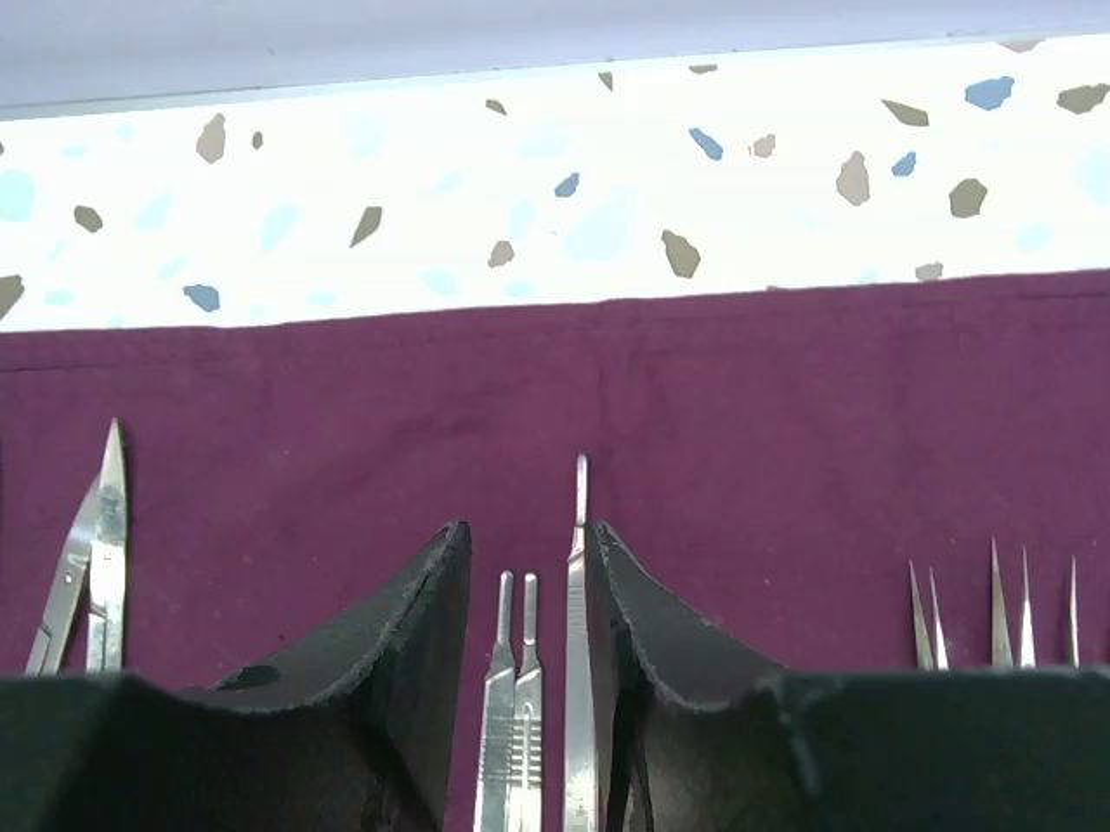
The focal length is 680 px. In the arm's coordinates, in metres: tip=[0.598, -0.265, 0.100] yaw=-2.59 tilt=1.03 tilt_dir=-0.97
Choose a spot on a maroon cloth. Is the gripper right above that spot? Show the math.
Maroon cloth: pixel (788, 442)
Spot straight below the gripper: (554, 539)
Error right in the picture ~ 0.077 m
Error up in the picture ~ 0.031 m
Picture right, in the arm's axes = (cos(yaw), sin(yaw)) = (cos(-2.59), sin(-2.59)) = (-0.852, -0.524)
Picture up, in the arm's axes = (-sin(yaw), cos(yaw)) = (0.524, -0.852)
Move = error right * picture right + error up * picture up = 0.077 * (-0.852, -0.524) + 0.031 * (0.524, -0.852) = (-0.049, -0.067) m
Target = tip + move = (0.598, -0.265) + (-0.049, -0.067) = (0.549, -0.332) m
Distance to move = sqrt((-0.049)**2 + (-0.067)**2) = 0.083 m
Lined up (within 0.02 m)? 0.083 >= 0.02, so no
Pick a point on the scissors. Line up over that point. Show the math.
Scissors: pixel (94, 550)
Spot straight below the gripper: (554, 539)
Error right in the picture ~ -0.158 m
Error up in the picture ~ -0.005 m
Picture right, in the arm's axes = (cos(yaw), sin(yaw)) = (cos(-2.59), sin(-2.59)) = (-0.852, -0.524)
Picture up, in the arm's axes = (-sin(yaw), cos(yaw)) = (0.524, -0.852)
Move = error right * picture right + error up * picture up = -0.158 * (-0.852, -0.524) + (-0.005) * (0.524, -0.852) = (0.132, 0.087) m
Target = tip + move = (0.598, -0.265) + (0.132, 0.087) = (0.730, -0.178) m
Distance to move = sqrt(0.132**2 + 0.087**2) = 0.158 m
Lined up before the move (within 0.02 m)? 0.158 >= 0.02, so no
